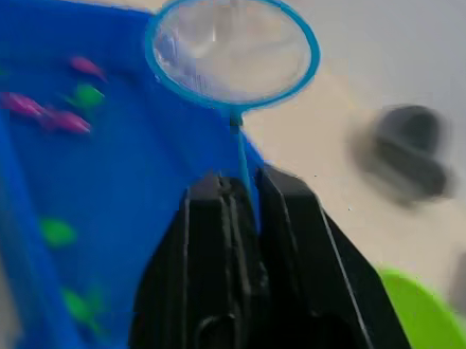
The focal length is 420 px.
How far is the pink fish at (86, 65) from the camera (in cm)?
36.3
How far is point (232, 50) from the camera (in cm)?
19.1
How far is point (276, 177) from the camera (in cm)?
8.1
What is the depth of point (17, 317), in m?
0.230
